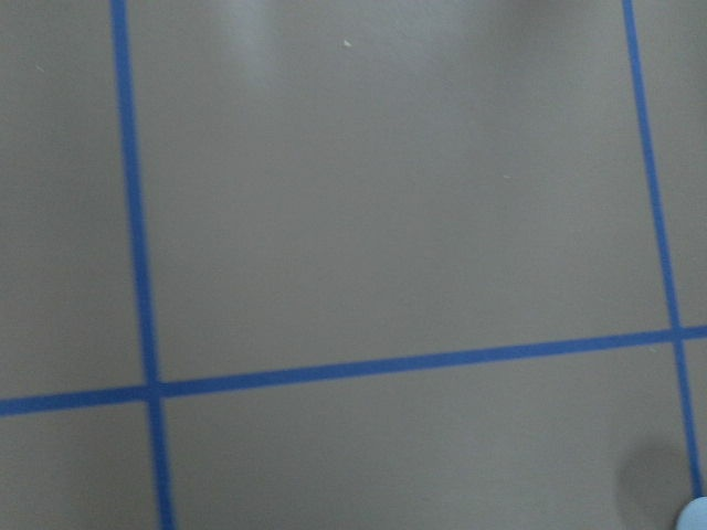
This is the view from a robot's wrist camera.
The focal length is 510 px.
Prompt: Along the viewing direction, how far away is the point at (108, 496)?
Response: Depth: 33.2 cm.

Prompt: I'd like to know the distance between the point at (620, 430) and the point at (108, 496).
Response: ~37.6 cm

Prompt: Depth of the point at (380, 98) from the viewer?
Response: About 38.8 cm.

Prompt: How far would I have to move to get from the point at (297, 183) to the point at (380, 98) in a straight line?
Response: 9.2 cm

Prompt: In the actual world, the point at (151, 409) is how far from the point at (352, 183)?
Response: roughly 20.9 cm

